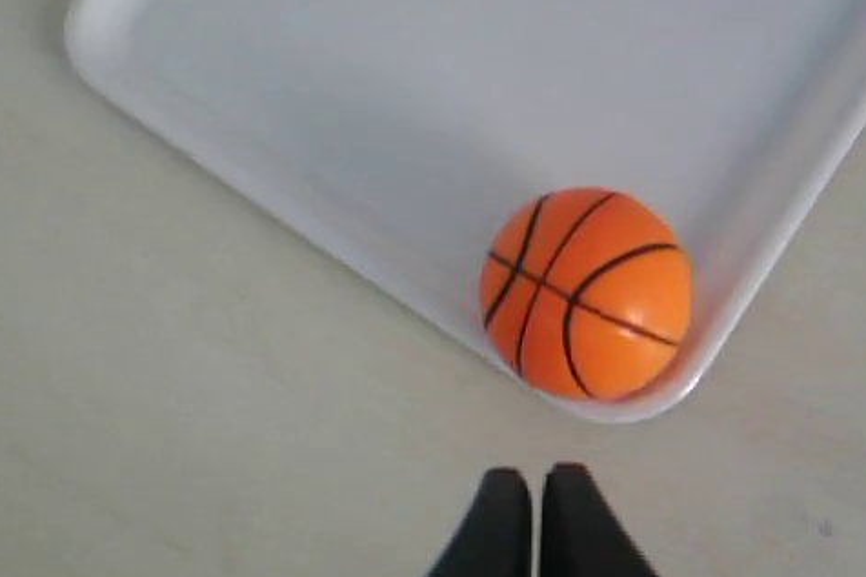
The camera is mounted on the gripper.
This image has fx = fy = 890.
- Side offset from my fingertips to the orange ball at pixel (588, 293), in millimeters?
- 14mm right
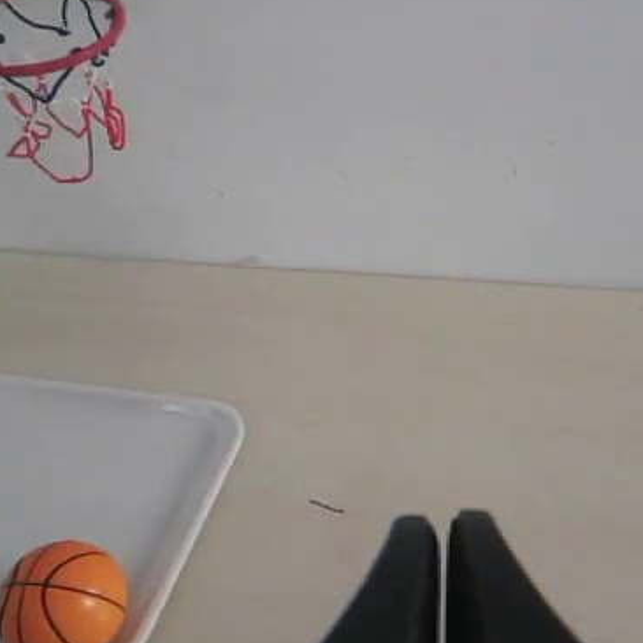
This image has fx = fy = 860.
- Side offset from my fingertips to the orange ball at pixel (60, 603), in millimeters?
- 174mm left
